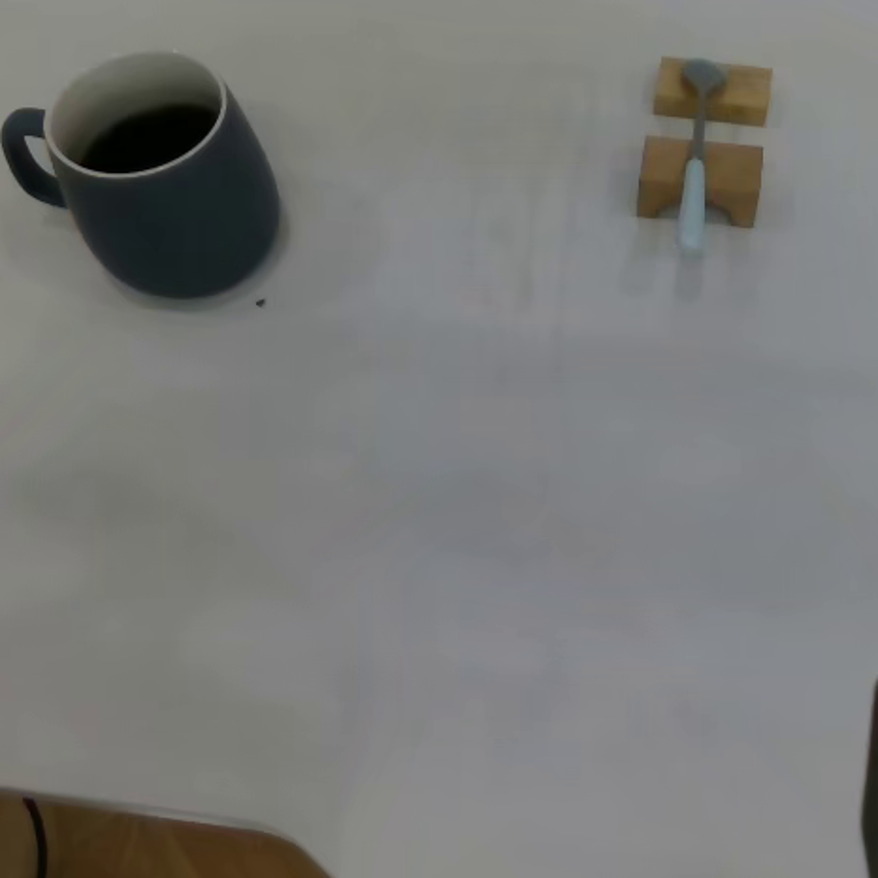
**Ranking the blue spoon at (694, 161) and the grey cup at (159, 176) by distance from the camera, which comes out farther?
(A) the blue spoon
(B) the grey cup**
(A) the blue spoon

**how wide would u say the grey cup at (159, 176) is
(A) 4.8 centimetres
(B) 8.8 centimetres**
(B) 8.8 centimetres

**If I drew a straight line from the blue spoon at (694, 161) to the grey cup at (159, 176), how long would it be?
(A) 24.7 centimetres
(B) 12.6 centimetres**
(A) 24.7 centimetres

